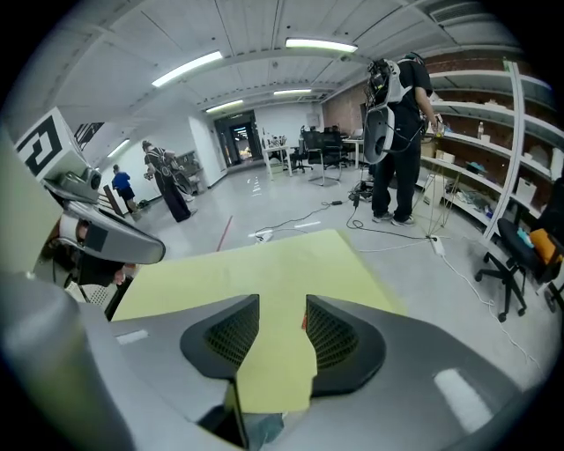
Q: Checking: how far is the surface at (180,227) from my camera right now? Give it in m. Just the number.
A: 1.882
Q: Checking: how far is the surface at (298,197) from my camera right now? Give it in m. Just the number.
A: 1.952
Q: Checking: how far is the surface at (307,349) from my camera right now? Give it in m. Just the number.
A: 0.214
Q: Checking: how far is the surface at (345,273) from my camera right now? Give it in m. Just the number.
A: 0.349
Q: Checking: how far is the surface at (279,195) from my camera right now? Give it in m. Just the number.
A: 2.134
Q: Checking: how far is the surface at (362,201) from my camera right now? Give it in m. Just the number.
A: 1.556
